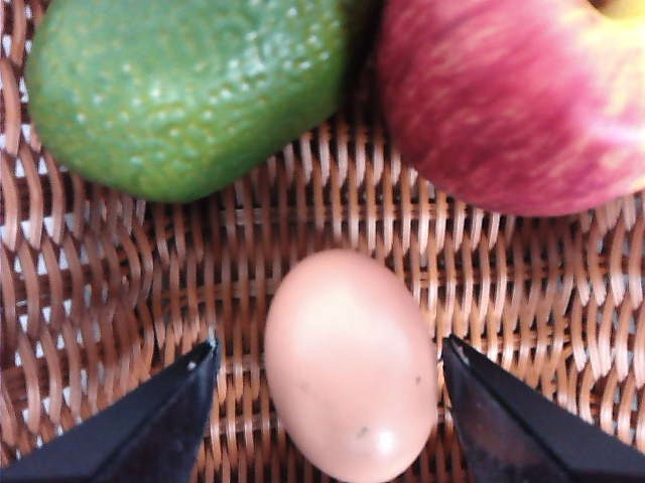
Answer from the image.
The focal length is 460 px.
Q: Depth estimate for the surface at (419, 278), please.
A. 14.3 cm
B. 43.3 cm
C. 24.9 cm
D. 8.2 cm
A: A
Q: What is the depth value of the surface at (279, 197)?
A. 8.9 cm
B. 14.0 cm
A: B
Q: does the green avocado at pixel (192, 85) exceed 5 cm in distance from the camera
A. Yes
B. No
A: A
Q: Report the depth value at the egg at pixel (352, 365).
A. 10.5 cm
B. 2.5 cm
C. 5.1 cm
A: A
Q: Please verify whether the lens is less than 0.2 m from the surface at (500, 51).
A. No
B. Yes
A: B
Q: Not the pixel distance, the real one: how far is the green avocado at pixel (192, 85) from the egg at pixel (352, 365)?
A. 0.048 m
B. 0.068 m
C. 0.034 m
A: B
